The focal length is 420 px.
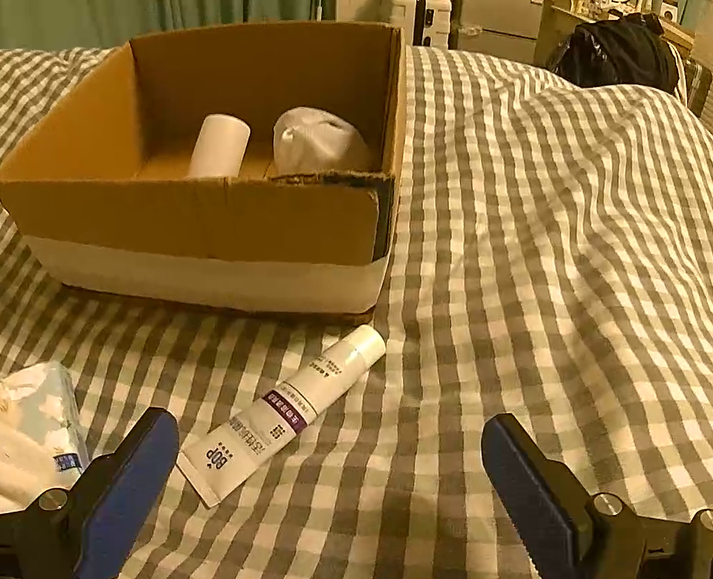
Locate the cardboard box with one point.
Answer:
[210, 230]

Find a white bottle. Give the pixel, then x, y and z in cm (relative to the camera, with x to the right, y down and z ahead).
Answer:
[218,145], at (-8.3, -8.8, 23.5)

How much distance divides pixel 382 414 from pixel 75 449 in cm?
15.0

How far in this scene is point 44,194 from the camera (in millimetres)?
158

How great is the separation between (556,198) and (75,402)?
324 mm

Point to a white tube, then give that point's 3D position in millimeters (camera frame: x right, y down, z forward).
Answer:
(282,418), at (-32, 57, 177)

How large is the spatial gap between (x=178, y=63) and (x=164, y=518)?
31.4cm

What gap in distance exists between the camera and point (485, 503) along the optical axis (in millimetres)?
116

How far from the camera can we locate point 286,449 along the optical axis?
17.4 cm

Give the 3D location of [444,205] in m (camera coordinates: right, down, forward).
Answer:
(0.062, -0.058, 0.285)

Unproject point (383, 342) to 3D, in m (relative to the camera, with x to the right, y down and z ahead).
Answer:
(0.014, 0.026, 0.209)

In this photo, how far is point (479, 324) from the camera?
7.98 inches

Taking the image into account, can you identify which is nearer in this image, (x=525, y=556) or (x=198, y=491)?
(x=525, y=556)

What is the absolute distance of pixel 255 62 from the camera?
0.921 ft

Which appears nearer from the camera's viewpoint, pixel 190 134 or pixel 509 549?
pixel 509 549

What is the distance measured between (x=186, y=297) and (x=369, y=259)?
0.105 meters

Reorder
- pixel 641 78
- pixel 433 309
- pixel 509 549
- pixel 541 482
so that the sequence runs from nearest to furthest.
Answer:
pixel 541 482
pixel 509 549
pixel 433 309
pixel 641 78

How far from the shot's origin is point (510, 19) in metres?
1.503

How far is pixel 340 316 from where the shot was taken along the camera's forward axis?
0.225 meters

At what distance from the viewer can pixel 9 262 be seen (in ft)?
0.777

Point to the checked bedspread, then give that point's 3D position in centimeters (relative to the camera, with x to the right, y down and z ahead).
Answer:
[605, 284], at (13.2, -0.3, 19.5)
